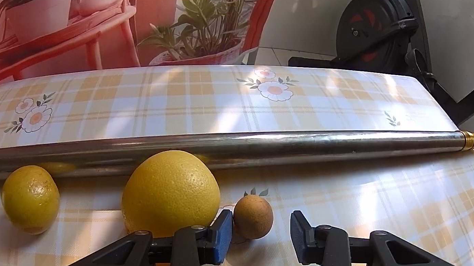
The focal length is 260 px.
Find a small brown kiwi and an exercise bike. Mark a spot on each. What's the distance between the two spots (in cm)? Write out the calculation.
Small brown kiwi: at (252, 214), depth ~ 14.3 cm
Exercise bike: at (381, 30), depth ~ 86.9 cm
Gap across the image ~ 74.2 cm
Depth gap = 86.9 - 14.3 = 72.6 cm
Straight-line distance = sqrt(gap across the image**2 + depth gap**2) = sqrt(74.2**2 + 72.6**2) = 103.8 cm
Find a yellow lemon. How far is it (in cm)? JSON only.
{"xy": [171, 193], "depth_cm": 12.5}
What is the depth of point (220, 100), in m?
0.250
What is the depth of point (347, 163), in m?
0.229
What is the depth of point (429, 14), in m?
0.853
